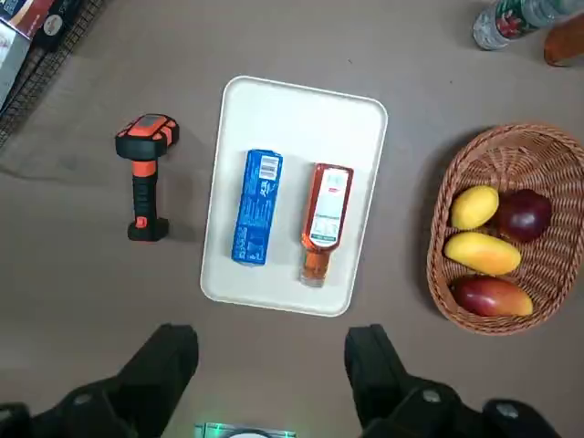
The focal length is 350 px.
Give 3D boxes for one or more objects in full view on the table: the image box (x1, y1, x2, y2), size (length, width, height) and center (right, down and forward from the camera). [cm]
1. orange black power drill: [116, 114, 180, 242]; [18.2, 5.8, 11.3]; [-20.8, -6.3, 52.6] cm

